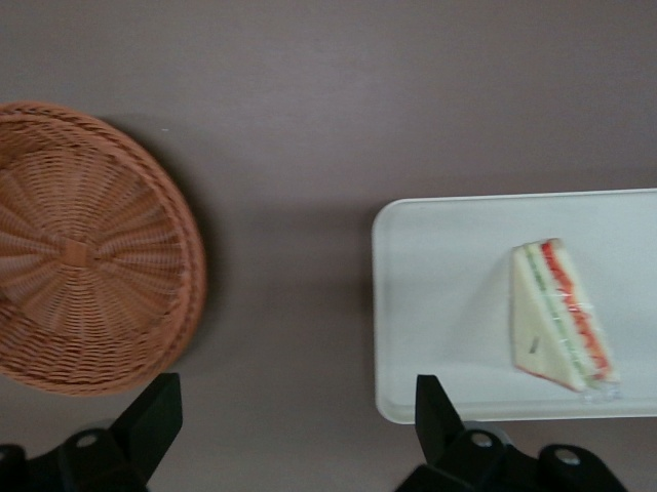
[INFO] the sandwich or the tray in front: the sandwich
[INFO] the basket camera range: 416 millimeters
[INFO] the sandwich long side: 144 millimeters
